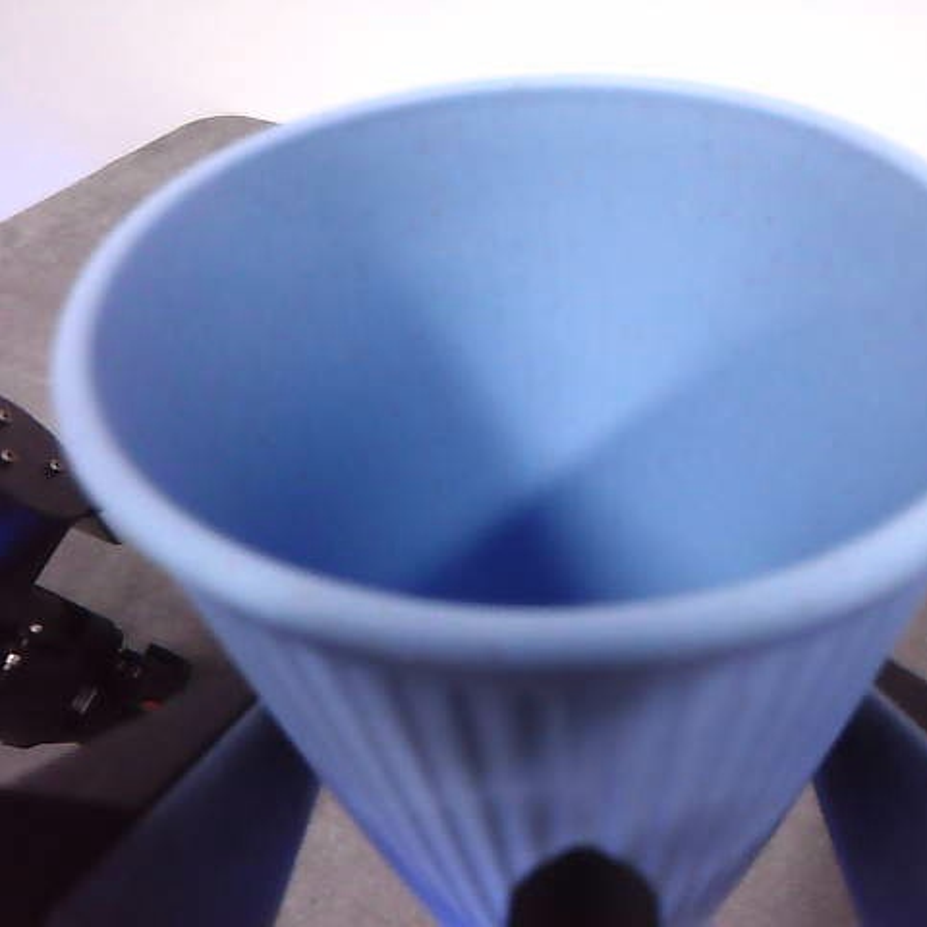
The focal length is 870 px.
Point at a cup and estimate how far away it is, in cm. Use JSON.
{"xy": [557, 423], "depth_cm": 12.9}
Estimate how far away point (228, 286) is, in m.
0.092
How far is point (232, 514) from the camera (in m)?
0.095
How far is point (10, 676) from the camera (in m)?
0.358
